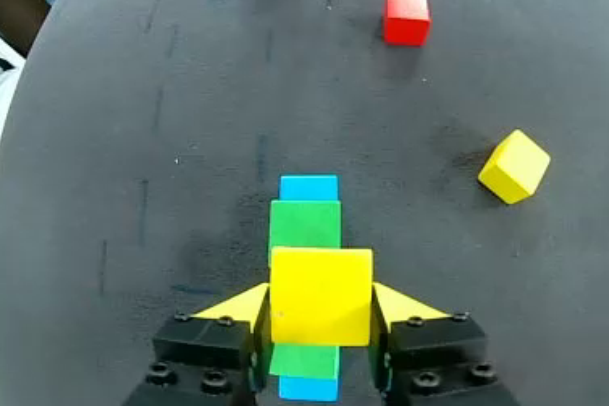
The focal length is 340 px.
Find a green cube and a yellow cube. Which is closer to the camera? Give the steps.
Green cube: at (301, 224), depth: about 14.3 cm
Yellow cube: at (514, 172), depth: about 17.4 cm
Depths: 14.3 < 17.4
Closer: green cube
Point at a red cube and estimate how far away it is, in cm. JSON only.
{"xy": [406, 15], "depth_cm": 21.2}
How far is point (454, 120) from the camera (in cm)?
21.8
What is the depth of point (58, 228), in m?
0.209
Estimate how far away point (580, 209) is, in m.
0.191
